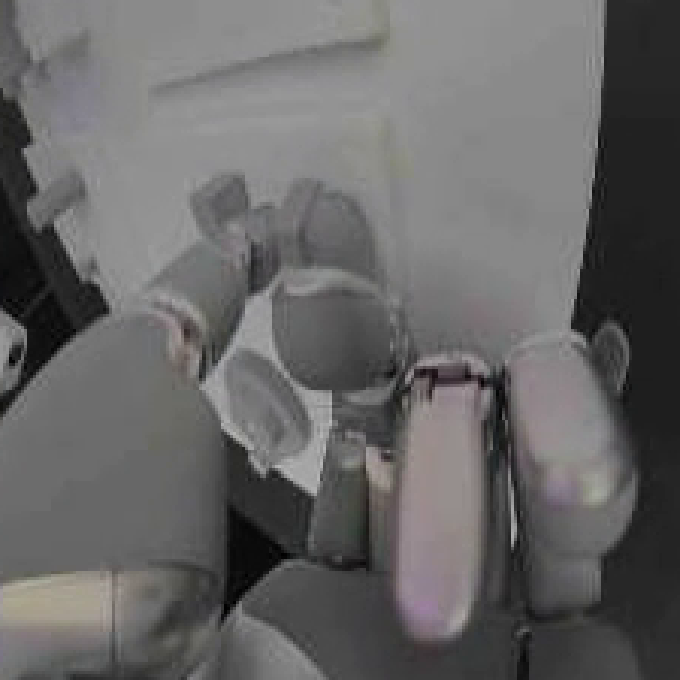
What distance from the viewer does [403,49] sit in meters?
0.095

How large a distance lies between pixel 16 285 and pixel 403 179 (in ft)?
4.833

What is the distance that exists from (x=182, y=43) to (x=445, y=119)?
91mm

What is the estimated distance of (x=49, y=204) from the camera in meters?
0.199

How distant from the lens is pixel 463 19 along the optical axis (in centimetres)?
8.4

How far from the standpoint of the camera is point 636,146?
78mm

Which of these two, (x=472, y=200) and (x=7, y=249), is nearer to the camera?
(x=472, y=200)

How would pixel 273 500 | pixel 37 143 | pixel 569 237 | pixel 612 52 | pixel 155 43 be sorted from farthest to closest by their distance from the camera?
pixel 273 500
pixel 37 143
pixel 155 43
pixel 569 237
pixel 612 52

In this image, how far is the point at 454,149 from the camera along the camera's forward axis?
102 mm

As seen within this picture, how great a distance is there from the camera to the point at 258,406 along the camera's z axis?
0.712 ft

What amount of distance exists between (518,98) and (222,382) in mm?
237

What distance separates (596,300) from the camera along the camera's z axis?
0.104 m

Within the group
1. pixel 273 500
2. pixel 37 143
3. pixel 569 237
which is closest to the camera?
pixel 569 237

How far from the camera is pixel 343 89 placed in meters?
0.110

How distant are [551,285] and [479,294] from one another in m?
0.023

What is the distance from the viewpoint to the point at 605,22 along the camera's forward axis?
6.9 cm

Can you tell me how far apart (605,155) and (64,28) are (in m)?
0.216

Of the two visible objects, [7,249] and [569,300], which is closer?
[569,300]

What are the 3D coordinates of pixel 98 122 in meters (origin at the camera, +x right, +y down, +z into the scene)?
(-0.132, -0.097, 0.189)

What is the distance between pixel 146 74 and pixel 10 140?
0.344m

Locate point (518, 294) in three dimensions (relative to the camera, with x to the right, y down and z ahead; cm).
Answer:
(5.2, -1.0, 11.5)

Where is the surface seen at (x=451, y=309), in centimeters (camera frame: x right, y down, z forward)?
(3.6, -0.8, 13.1)

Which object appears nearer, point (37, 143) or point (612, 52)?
point (612, 52)
